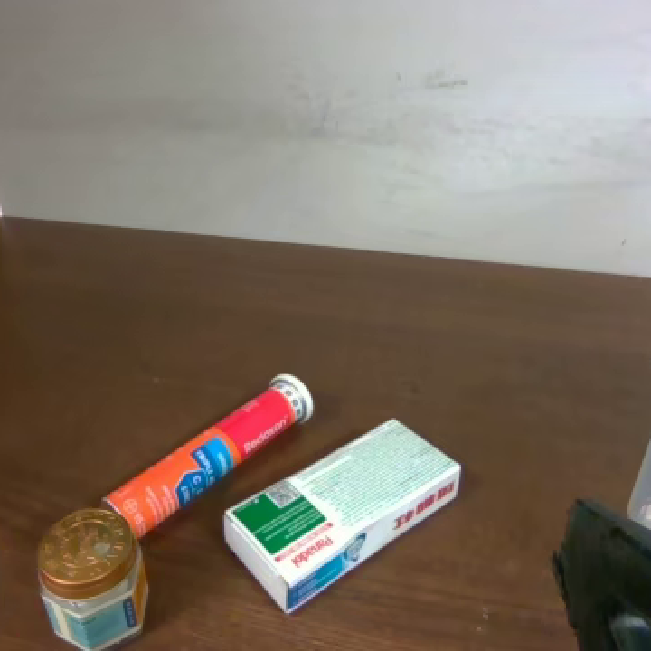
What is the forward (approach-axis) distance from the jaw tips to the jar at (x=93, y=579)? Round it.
0.09 metres.
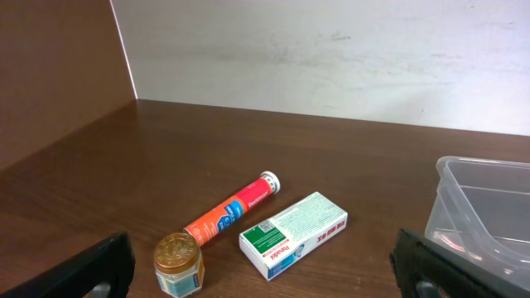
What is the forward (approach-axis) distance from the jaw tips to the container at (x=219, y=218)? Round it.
0.17 metres.
